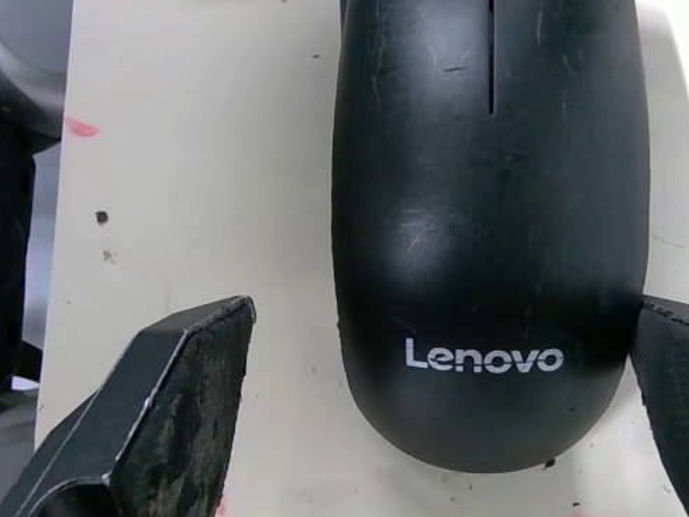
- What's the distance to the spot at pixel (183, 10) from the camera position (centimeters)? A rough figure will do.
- approximately 16 centimeters
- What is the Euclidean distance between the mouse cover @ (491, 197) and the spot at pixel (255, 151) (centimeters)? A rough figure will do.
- approximately 8 centimeters
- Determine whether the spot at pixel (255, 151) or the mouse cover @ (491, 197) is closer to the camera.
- the mouse cover @ (491, 197)
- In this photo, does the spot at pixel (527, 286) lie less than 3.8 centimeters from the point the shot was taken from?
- no
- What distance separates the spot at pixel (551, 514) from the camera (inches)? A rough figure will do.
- approximately 5 inches
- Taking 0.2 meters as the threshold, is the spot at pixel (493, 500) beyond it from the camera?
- no
